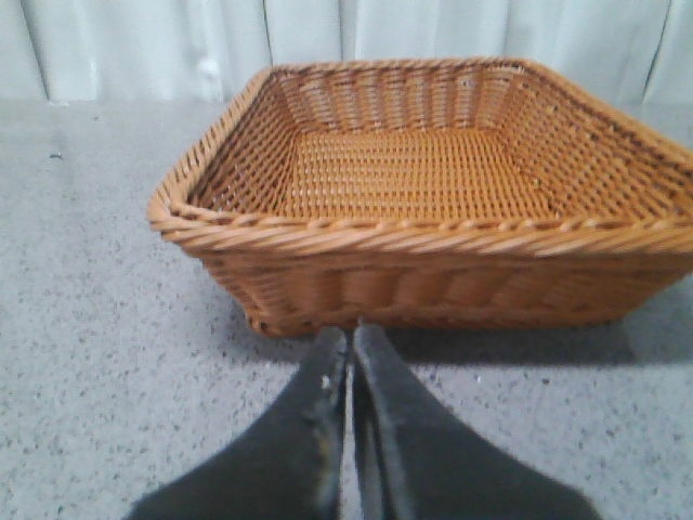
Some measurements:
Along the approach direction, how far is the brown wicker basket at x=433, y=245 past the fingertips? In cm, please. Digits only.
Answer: 7.4
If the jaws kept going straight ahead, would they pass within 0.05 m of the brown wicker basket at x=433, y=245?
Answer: Yes.
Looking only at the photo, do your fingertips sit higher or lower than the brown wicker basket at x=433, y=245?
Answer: Lower.
